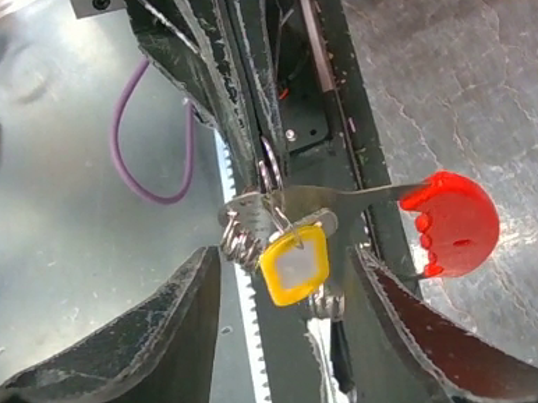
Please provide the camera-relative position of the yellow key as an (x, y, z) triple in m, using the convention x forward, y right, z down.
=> (0.174, 0.001, 0.021)
